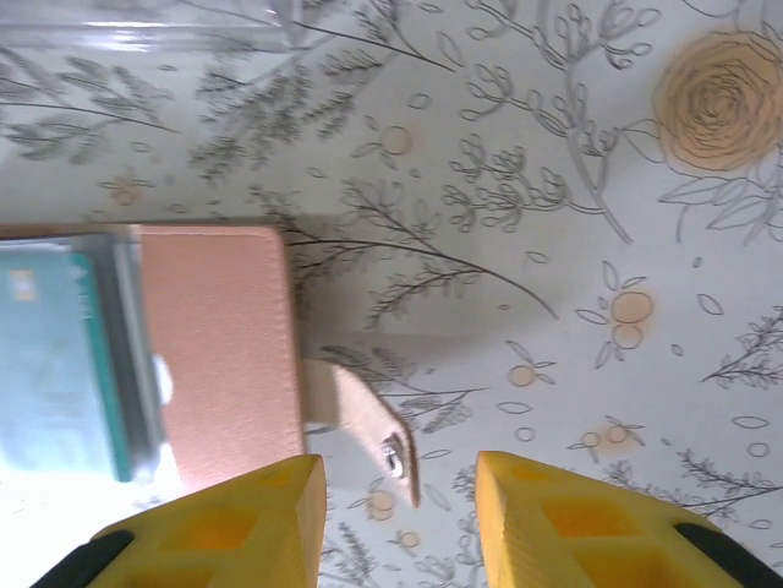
Prompt: How far is the strap at column 368, row 423 beyond where the jaws currently end, along the gripper axis?
Response: 5.7 cm.

Prompt: gripper axis vs the strap at column 368, row 423: inside 2 cm?
Response: No.

